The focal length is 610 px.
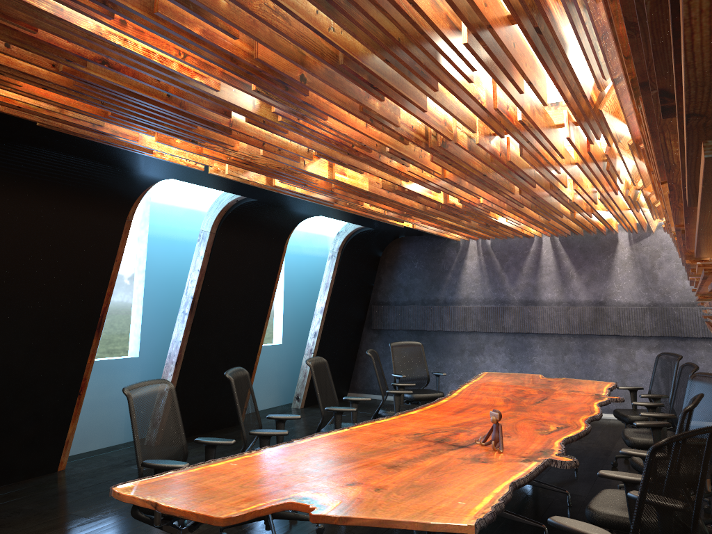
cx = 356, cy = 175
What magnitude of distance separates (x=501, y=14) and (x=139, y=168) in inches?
168

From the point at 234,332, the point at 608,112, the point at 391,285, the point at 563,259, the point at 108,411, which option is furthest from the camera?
the point at 391,285

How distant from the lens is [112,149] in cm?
524

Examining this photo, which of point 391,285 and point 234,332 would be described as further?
point 391,285

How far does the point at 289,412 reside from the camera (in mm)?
10048

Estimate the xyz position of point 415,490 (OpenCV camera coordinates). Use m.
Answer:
(0.30, 1.60, 3.10)

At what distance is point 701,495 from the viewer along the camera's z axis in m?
2.80

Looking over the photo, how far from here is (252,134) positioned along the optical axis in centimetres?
437

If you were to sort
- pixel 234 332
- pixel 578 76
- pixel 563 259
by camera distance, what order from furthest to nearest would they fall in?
pixel 563 259 → pixel 234 332 → pixel 578 76

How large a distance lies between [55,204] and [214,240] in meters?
2.37

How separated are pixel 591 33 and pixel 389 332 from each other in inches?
390

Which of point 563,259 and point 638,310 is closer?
point 638,310

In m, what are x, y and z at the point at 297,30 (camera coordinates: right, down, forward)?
(-0.27, -0.67, 2.80)

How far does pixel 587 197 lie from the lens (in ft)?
22.8

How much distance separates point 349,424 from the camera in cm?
607

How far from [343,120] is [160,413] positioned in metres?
2.32

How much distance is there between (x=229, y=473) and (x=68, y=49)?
7.90 ft

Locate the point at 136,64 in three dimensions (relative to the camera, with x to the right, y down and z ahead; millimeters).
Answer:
(-1118, -567, 3107)

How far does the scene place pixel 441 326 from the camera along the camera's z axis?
36.8ft

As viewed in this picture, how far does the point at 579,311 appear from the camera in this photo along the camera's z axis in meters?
10.2

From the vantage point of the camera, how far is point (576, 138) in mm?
4642

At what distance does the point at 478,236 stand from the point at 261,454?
7137 mm

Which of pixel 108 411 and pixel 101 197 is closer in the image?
pixel 101 197
